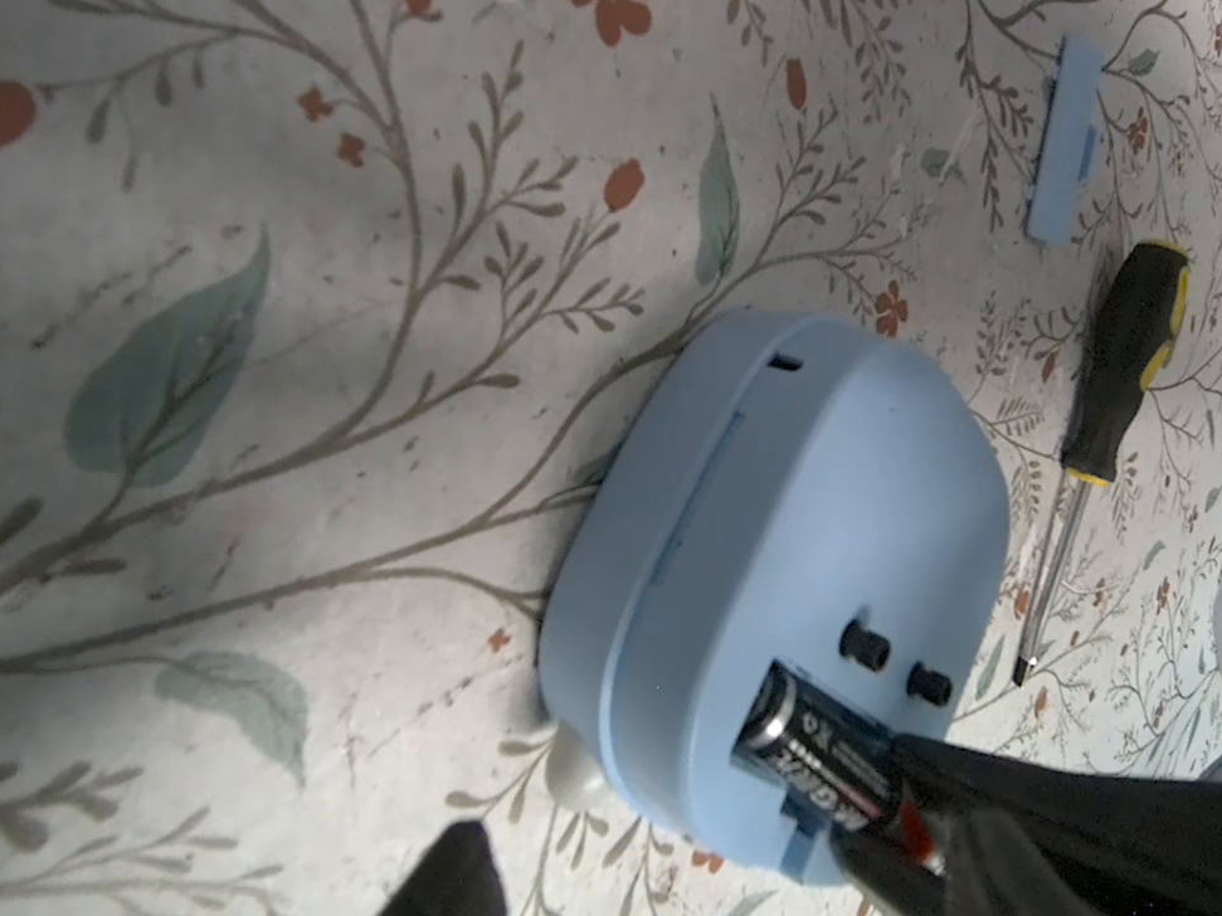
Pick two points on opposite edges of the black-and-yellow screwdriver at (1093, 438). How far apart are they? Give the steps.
Real size: about 13.7 cm
Edge pixels: (1019, 638), (1166, 243)
Size in pixels = sqrt((1166 - 1019)^2 + (638 - 243)^2) = 421 px
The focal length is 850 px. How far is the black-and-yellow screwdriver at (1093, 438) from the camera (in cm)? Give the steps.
Distance = focal length * real size / size in pixels = 850 * 13.7 / 421 = 27.7 cm
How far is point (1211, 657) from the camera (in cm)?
51.9
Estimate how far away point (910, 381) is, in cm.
14.6
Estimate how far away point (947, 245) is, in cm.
22.0
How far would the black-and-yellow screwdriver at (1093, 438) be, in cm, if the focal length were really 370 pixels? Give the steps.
Distance = focal length * real size / size in pixels = 370 * 13.7 / 421 = 12.0 cm
